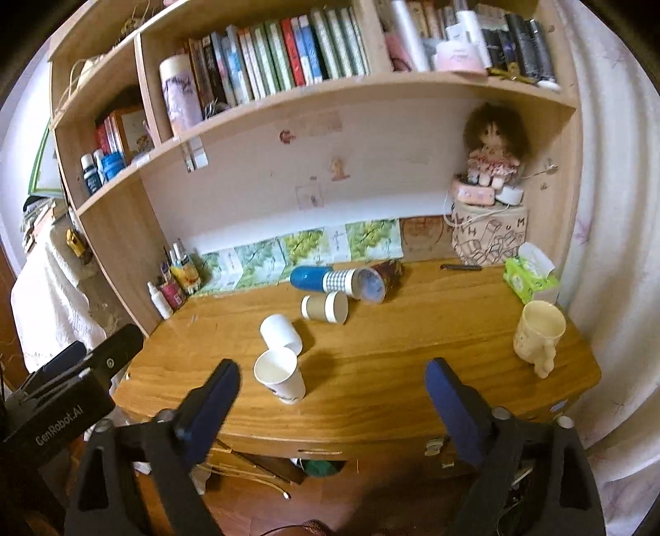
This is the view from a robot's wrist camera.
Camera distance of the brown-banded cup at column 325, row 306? around 20.3 in
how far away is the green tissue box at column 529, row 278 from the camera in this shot around 16.9 in
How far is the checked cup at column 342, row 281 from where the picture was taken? around 22.5 in
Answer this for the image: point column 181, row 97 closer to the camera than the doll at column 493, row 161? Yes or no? yes
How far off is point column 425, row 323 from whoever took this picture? around 19.5 in
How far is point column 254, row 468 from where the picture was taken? around 24.6 in
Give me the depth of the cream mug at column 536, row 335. around 12.2 in
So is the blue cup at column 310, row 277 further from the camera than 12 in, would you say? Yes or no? yes
